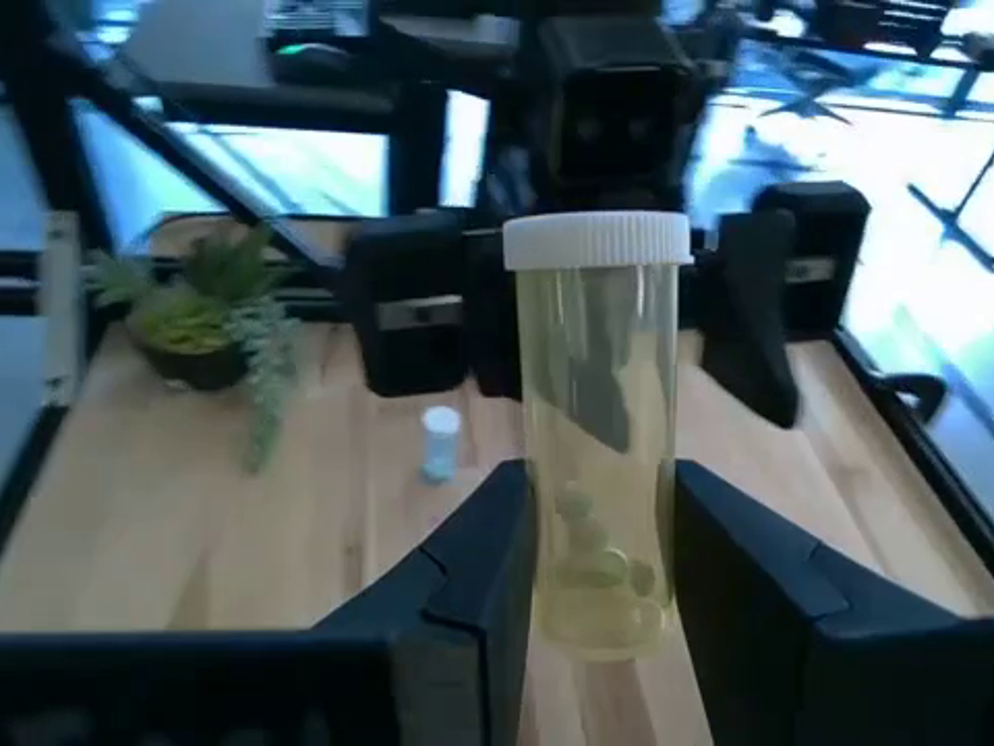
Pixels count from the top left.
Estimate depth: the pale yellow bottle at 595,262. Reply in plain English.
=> The pale yellow bottle at 595,262 sits 3.6in from the camera.
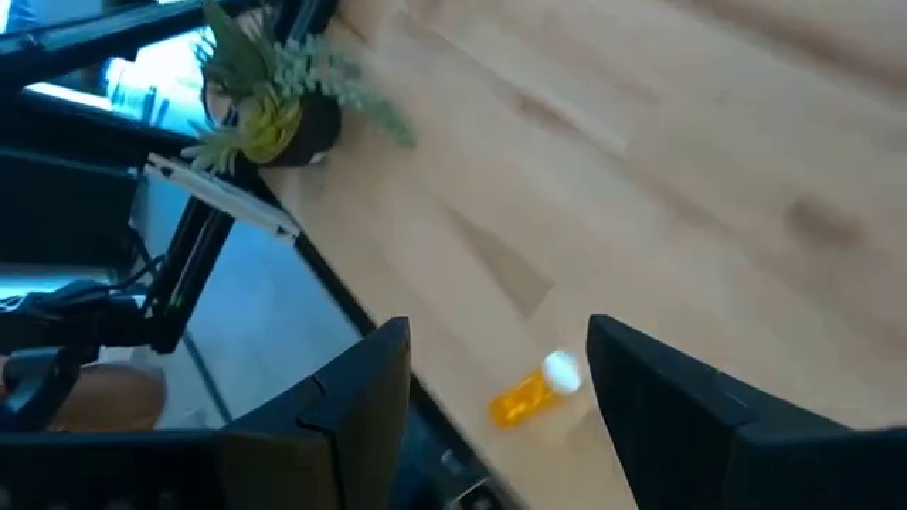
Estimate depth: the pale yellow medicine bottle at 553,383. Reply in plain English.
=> The pale yellow medicine bottle at 553,383 sits 11.2in from the camera.
